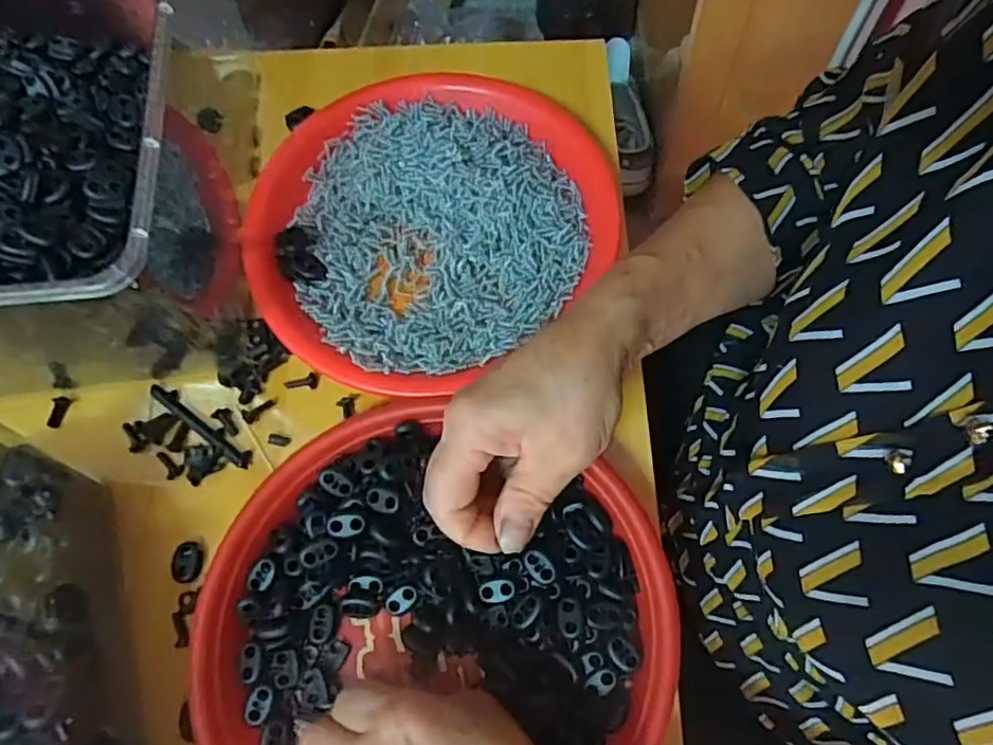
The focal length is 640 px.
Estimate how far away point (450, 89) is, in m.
0.395
